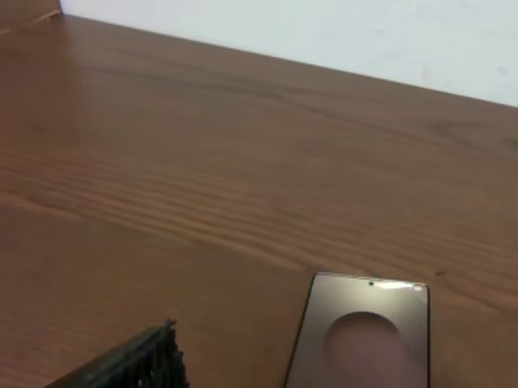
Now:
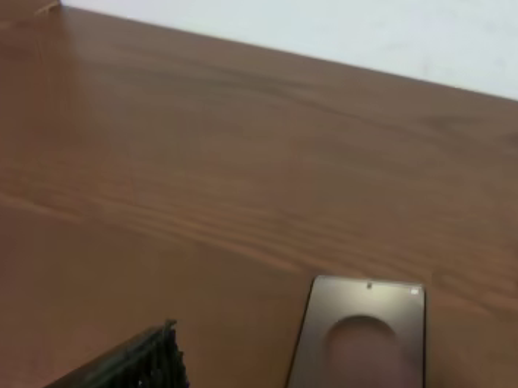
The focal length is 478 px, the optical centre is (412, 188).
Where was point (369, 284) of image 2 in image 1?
[371, 282]
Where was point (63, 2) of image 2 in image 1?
[64, 10]
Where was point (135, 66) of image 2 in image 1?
[135, 71]
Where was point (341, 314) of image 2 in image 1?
[343, 310]
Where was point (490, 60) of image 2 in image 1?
[491, 67]
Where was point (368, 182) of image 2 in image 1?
[369, 183]
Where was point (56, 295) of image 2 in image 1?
[47, 289]
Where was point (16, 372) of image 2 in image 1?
[2, 367]
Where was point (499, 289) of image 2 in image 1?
[505, 288]
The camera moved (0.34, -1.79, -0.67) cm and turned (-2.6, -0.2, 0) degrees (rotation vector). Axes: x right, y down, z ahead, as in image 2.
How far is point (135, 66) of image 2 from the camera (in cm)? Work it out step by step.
Same point in image 1: (135, 71)
Lens distortion: small
Corrected for the turn = (135, 71) rotated by (2.6, 0.2, 0) degrees = (134, 48)
Disparity in y = 48 − 66 = -18 px
Pixels from centre = 48 − 188 = -140 px
Depth = (focal length × move down − pixels from centre × move ahead) ÷ disparity = (478 × (-1.79) − (-140) × (-0.67)) ÷ (-18) = (-855.62 − 93.8) ÷ (-18) = -949.42 ÷ (-18) = 52.7 cm
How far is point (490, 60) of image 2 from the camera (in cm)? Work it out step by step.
Same point in image 1: (491, 67)
Lens distortion: small
Corrected for the turn = (491, 67) rotated by (2.6, 0.2, 0) degrees = (494, 44)
Disparity in y = 44 − 60 = -16 px
Pixels from centre = 44 − 188 = -144 px
Depth = (focal length × move down − pixels from centre × move ahead) ÷ disparity = (478 × (-1.79) − (-144) × (-0.67)) ÷ (-16) = (-855.62 − 96.48) ÷ (-16) = -952.1 ÷ (-16) = 59.5 cm
